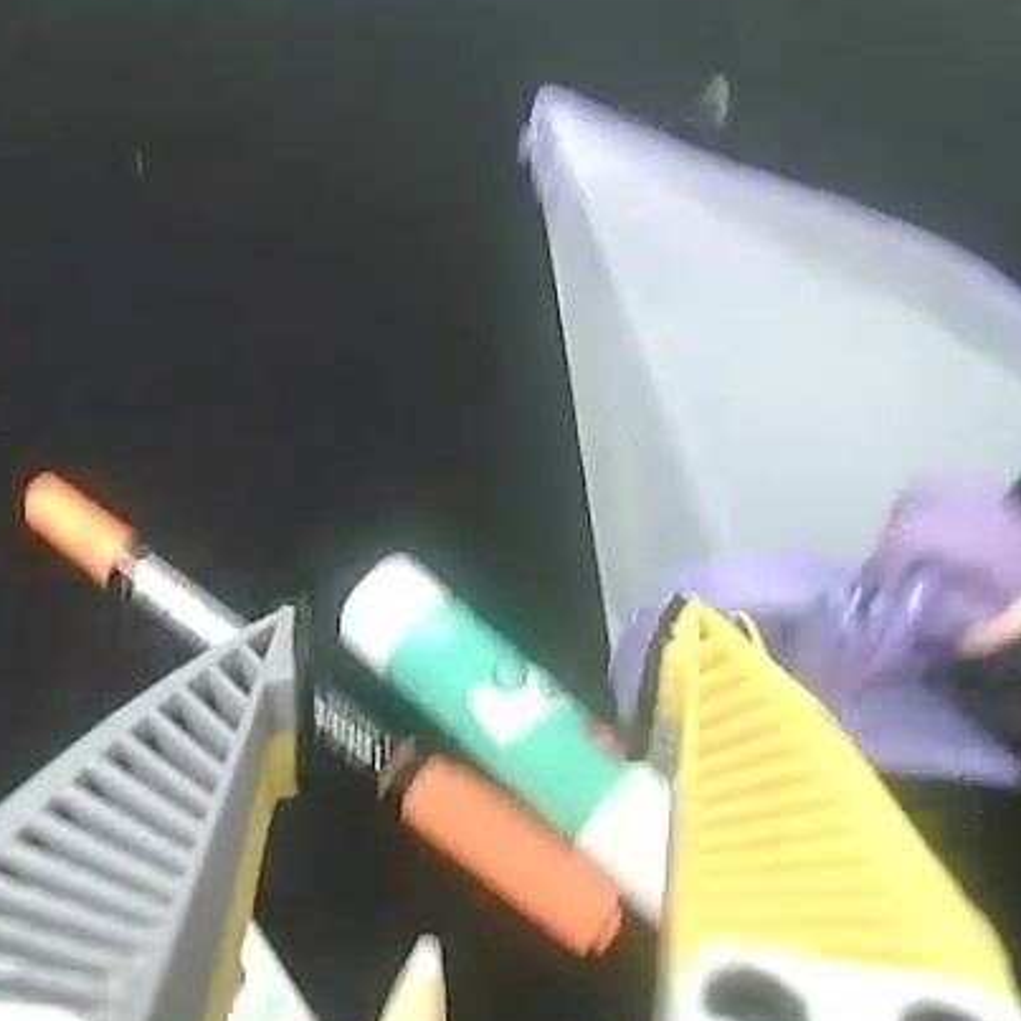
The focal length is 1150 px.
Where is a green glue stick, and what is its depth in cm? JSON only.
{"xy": [510, 715], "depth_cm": 21.7}
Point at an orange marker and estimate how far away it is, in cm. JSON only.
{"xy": [447, 804], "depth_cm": 21.1}
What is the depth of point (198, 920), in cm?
9.2
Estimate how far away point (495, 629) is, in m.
0.247
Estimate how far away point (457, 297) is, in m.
0.323
